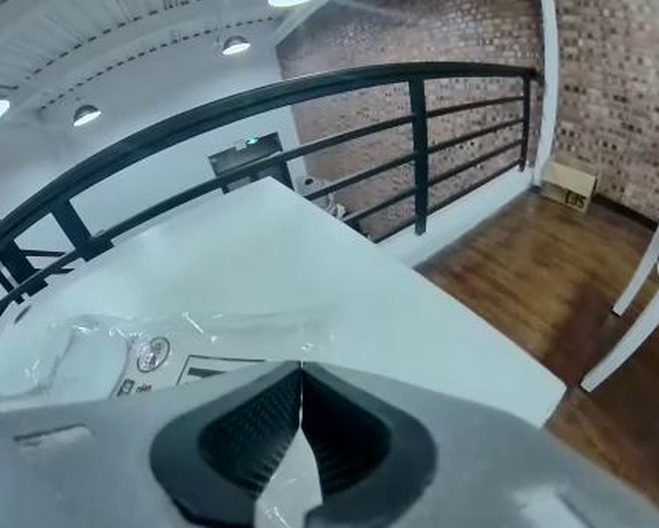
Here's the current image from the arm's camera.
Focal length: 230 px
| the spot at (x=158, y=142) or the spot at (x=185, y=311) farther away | spot at (x=158, y=142) |
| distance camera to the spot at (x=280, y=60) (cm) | 446 |
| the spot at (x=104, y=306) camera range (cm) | 25 |
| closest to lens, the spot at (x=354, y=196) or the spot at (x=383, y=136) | spot at (x=383, y=136) |
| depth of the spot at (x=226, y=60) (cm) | 373 |
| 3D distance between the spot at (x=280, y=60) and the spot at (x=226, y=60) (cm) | 141 |
